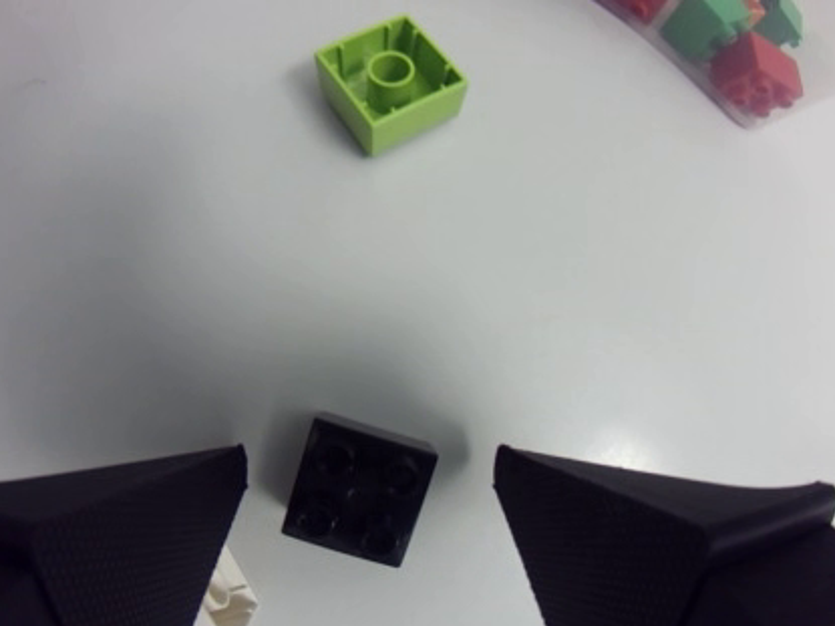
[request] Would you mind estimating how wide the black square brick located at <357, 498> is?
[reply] About 3.1 centimeters
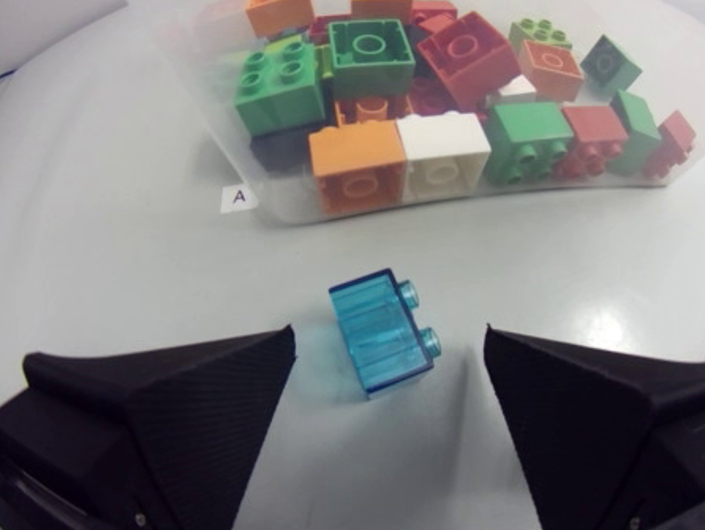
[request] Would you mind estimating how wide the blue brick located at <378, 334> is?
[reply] About 2.0 centimeters
